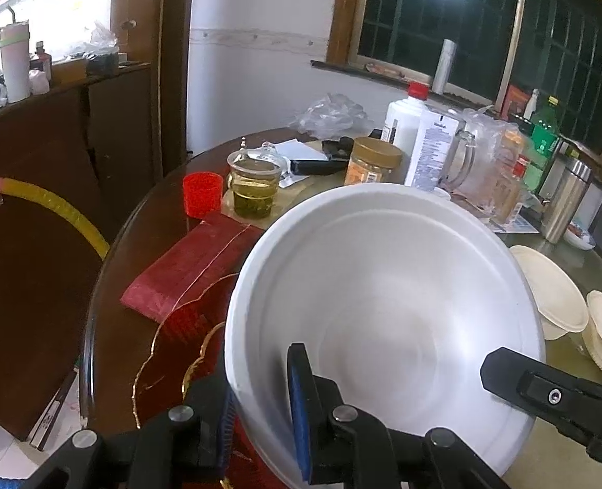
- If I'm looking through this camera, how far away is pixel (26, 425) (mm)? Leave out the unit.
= 606
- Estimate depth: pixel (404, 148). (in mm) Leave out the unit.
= 434
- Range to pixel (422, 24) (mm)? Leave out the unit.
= 1332
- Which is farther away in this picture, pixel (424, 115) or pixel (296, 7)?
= pixel (296, 7)
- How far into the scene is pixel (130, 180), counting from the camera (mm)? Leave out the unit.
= 1245
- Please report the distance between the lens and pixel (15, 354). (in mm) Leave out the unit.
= 617
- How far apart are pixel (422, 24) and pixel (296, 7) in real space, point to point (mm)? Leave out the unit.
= 664
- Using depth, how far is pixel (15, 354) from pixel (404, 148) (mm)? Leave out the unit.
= 1083
